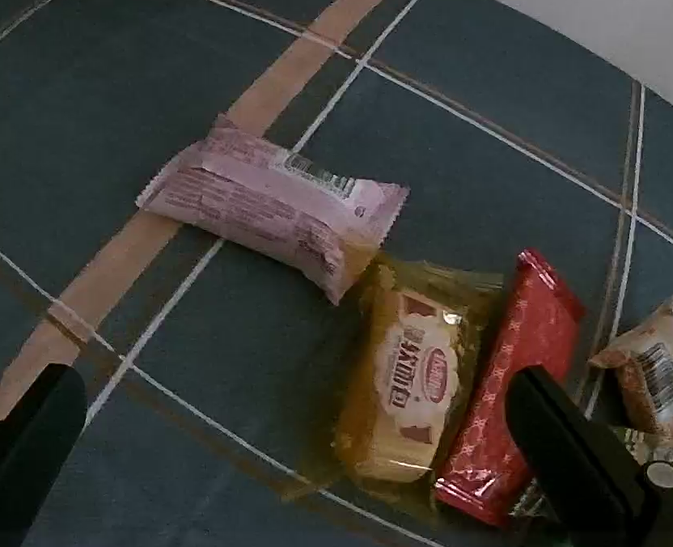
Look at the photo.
sensor-to-surface at (399, 385) distance = 17.3 centimeters
the surface at (47, 512) depth from viewpoint = 16.5 centimeters
distance from the surface at (47, 512) to the surface at (399, 385) = 15.4 centimeters
the surface at (273, 136) distance from viewpoint = 26.1 centimeters
